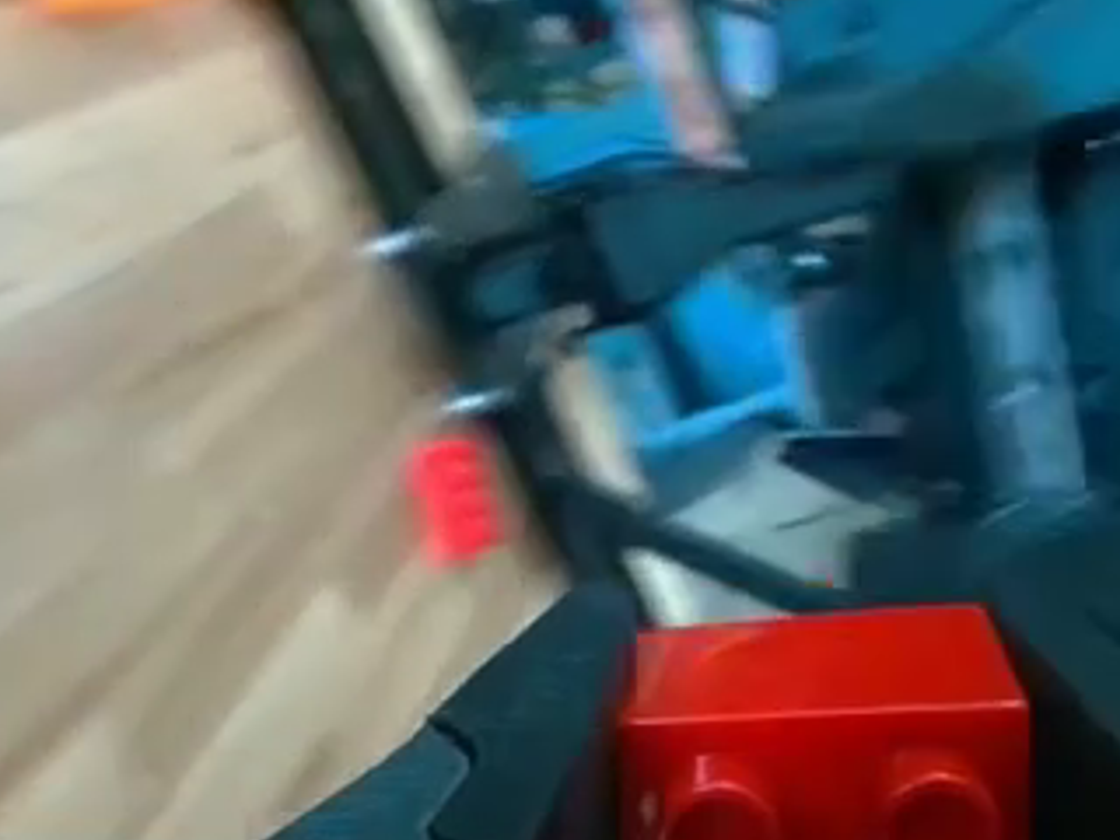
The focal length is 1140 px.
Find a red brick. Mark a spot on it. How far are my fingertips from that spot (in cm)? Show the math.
Where the fingertips would meet: at (805, 642), depth: about 11.0 cm
Red brick: at (824, 820), depth: about 8.6 cm
Forward = object depth - fingertip depth = 8.6 - 11.0 = -2.4 cm
Right of the fingertips: about -0.1 cm
Down from the fingertips: about 0.9 cm
Distance = sqrt(forward^2 + right^2 + down^2) = sqrt((-2.4)^2 + (-0.1)^2 + 0.9^2) = 2.6 cm
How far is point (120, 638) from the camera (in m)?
0.40
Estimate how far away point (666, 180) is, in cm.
65.8
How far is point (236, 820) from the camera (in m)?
0.43
